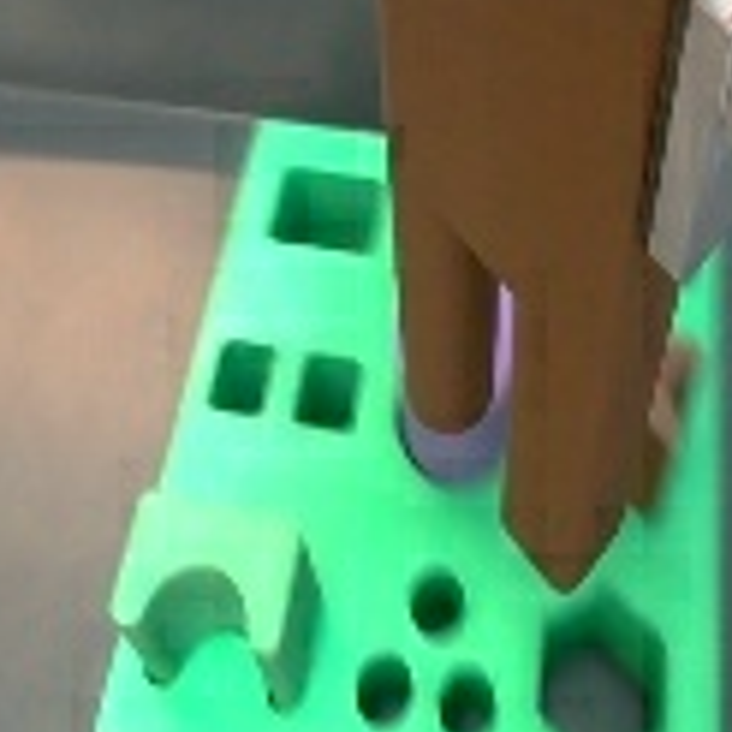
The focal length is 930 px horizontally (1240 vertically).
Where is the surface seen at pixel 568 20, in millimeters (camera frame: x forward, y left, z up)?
(117, -26, 34)

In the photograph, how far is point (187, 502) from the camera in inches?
13.59

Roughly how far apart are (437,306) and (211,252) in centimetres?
32.7

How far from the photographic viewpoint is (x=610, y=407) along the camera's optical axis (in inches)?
6.37

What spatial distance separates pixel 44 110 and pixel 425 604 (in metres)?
0.328

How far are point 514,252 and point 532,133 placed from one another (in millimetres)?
24

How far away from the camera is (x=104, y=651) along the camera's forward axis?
43.4cm

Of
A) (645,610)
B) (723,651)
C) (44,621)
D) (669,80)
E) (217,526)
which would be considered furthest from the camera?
(44,621)

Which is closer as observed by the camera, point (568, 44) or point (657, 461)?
point (568, 44)

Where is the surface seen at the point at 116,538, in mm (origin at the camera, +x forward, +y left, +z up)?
(453, 113, -58)

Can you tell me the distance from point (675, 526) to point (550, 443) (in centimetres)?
21.6

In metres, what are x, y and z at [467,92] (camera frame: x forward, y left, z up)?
(0.145, -0.016, 0.033)

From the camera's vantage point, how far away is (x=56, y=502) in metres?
0.463

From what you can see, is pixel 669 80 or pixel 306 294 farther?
pixel 306 294

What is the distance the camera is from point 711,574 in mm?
364

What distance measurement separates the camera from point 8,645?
440 millimetres

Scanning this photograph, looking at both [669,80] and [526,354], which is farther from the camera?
[526,354]

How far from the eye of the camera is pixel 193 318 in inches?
19.43

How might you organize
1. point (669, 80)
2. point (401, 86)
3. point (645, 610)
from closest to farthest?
point (669, 80)
point (401, 86)
point (645, 610)

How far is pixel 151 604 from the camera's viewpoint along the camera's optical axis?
1.104 ft

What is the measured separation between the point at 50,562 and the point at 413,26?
0.355 metres

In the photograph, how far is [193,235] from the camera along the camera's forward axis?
20.25 inches

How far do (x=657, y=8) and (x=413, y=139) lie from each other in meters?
0.069
